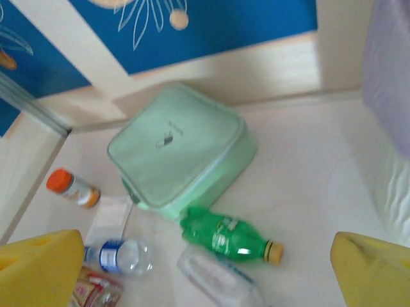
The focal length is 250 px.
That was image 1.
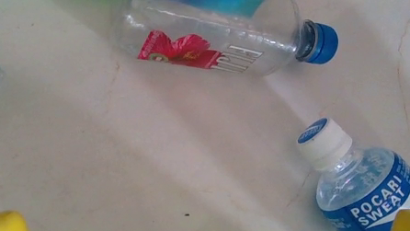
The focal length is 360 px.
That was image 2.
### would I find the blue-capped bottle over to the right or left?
Right.

